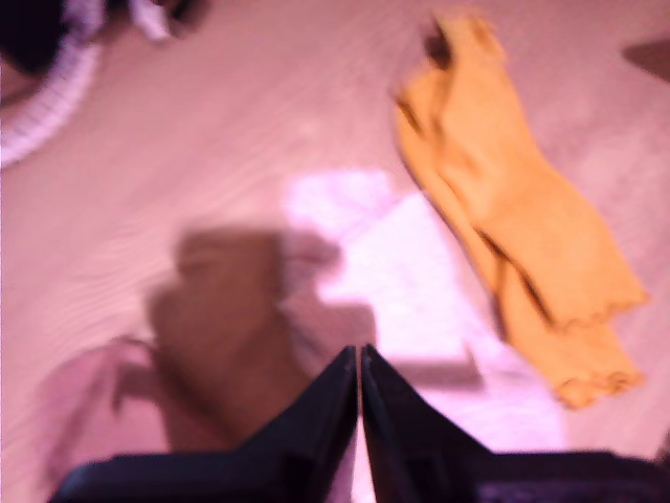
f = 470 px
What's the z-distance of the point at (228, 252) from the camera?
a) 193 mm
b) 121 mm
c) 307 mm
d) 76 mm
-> c
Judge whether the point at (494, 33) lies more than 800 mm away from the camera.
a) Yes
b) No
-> b
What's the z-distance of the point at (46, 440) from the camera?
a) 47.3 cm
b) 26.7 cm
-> b
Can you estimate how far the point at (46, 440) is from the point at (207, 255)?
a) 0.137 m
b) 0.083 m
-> a
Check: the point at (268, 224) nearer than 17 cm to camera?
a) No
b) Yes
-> a
